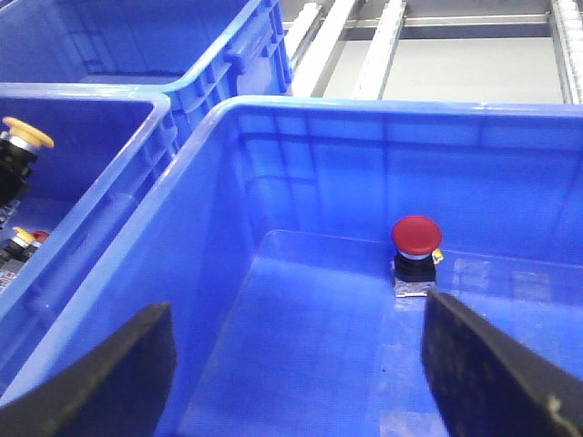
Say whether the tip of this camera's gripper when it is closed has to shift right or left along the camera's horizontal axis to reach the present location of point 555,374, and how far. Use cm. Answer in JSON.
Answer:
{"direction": "right", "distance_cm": 4.4}

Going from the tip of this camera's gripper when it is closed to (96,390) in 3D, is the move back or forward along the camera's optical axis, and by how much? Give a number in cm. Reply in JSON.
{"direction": "back", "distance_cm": 4.1}

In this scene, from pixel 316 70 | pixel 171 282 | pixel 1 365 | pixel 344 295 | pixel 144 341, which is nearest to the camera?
pixel 144 341

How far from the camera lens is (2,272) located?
429 millimetres

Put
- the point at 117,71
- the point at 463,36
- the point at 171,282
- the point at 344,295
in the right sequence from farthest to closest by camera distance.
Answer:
the point at 463,36
the point at 117,71
the point at 344,295
the point at 171,282

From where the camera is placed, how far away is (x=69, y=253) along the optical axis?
0.29 metres

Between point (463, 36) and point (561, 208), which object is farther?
point (463, 36)

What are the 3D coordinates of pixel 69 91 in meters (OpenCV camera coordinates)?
(-0.213, -0.111, 0.426)

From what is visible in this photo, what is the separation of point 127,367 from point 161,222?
217 mm

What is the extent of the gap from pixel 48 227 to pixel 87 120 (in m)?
0.16

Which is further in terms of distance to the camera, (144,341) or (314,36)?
(314,36)

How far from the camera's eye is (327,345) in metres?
0.37

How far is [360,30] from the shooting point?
0.89 m

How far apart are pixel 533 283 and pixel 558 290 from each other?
1.9cm

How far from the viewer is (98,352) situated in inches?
3.47

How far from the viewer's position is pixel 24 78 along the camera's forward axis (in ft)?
2.23

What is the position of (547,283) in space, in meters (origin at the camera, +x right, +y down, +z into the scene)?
(0.212, 0.062, 0.378)

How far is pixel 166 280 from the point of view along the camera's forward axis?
307 millimetres

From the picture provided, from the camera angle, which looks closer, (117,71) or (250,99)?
(250,99)

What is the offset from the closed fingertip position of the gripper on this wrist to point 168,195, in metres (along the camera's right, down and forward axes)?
(-0.086, -0.041, 0.185)

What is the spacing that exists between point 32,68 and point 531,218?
0.72 meters

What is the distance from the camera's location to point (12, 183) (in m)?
0.33

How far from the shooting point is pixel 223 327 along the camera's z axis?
0.40 metres

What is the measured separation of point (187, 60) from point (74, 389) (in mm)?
716

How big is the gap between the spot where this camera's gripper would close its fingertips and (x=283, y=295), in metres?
0.30

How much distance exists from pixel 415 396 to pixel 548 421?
0.975ft

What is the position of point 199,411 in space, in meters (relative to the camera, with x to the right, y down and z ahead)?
(-0.074, 0.157, 0.348)
